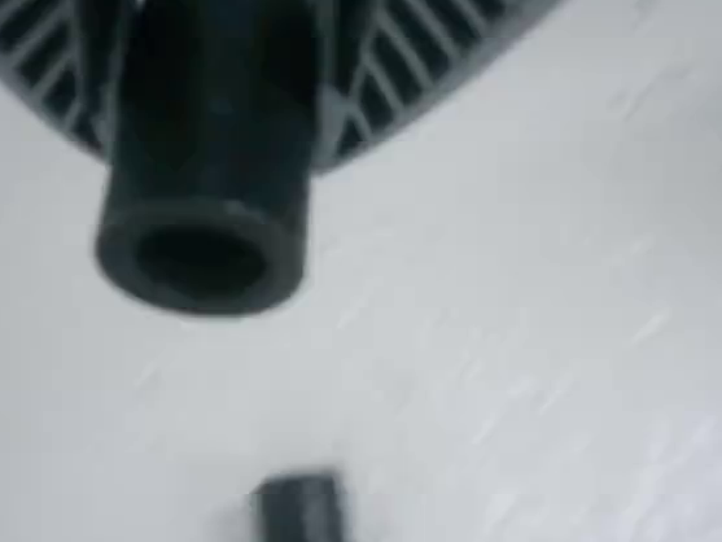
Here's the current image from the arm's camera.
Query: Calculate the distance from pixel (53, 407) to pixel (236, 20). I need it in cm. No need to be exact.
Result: 25
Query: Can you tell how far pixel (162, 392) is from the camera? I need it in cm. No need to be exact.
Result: 27
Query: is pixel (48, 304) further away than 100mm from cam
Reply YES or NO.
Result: YES
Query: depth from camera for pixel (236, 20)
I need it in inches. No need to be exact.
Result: 3
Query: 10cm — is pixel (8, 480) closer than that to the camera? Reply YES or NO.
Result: NO
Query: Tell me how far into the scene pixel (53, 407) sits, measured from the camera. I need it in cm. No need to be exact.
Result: 26
